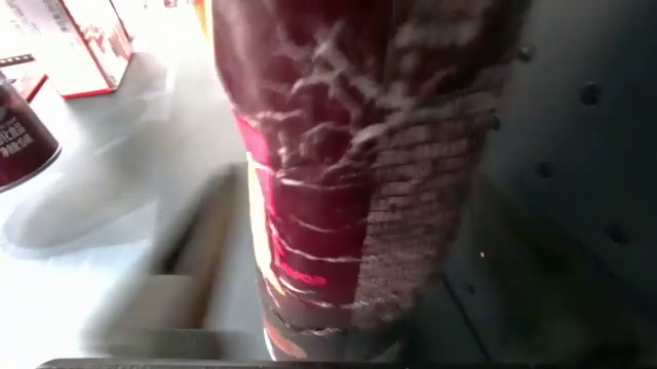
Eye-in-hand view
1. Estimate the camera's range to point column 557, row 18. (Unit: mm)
89
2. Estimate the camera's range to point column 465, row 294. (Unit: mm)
163
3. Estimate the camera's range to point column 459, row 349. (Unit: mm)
157
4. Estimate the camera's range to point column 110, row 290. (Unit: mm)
178
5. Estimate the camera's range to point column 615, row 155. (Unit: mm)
82
